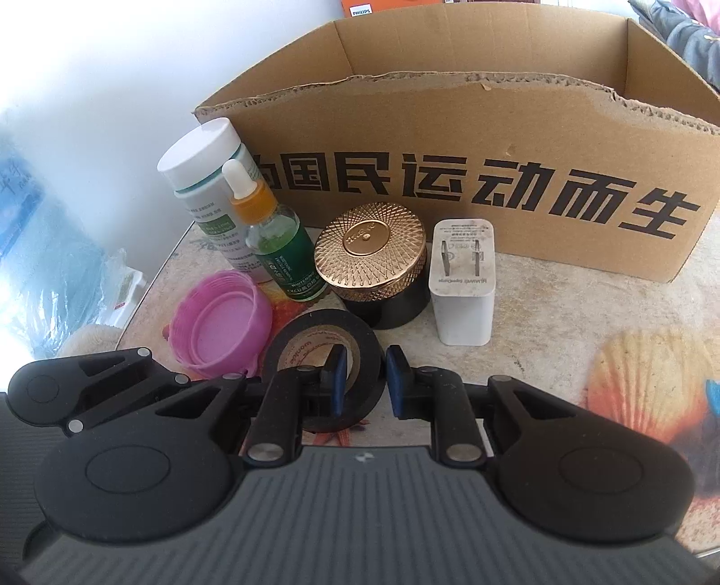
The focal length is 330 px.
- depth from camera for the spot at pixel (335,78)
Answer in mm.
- 305 mm
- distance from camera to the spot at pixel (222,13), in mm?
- 701 mm
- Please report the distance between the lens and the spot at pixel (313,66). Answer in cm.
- 27.4 cm
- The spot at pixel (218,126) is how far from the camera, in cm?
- 16.0 cm
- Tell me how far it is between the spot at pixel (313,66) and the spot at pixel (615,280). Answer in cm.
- 30.4 cm
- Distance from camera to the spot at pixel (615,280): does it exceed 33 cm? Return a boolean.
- false
